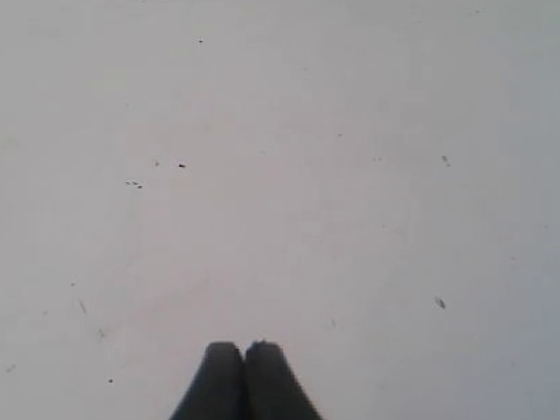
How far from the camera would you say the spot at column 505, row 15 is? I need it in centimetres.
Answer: Its depth is about 38.3 cm.
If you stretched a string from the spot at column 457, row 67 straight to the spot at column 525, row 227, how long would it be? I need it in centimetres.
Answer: ~10.8 cm
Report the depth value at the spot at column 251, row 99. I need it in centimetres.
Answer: Around 35.1 cm.
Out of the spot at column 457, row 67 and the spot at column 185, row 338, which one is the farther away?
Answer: The spot at column 457, row 67 is further.
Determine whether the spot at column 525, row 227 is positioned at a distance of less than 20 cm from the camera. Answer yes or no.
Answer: no
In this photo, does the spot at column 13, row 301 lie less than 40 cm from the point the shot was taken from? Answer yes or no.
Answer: yes
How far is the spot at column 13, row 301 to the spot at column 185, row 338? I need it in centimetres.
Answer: Roughly 7.7 cm.
